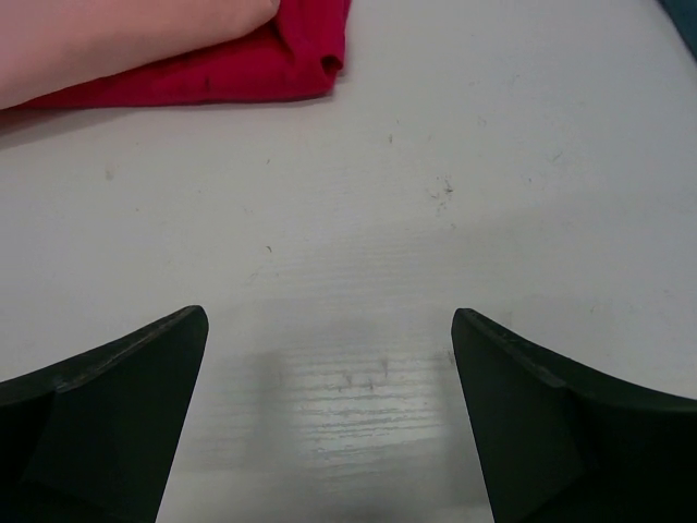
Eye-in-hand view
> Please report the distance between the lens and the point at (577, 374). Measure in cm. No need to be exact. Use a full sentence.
Along the camera's viewing axis, the point at (577, 374) is 9 cm out.
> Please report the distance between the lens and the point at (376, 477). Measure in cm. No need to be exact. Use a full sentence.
Along the camera's viewing axis, the point at (376, 477) is 17 cm out.
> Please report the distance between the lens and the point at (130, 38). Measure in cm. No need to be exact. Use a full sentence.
Along the camera's viewing axis, the point at (130, 38) is 22 cm out.
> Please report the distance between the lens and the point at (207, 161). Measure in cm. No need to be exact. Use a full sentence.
Along the camera's viewing axis, the point at (207, 161) is 24 cm out.
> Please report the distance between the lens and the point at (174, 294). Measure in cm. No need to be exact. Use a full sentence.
Along the camera's viewing axis, the point at (174, 294) is 21 cm out.
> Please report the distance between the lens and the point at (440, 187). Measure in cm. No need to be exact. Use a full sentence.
Along the camera's viewing axis, the point at (440, 187) is 22 cm out.
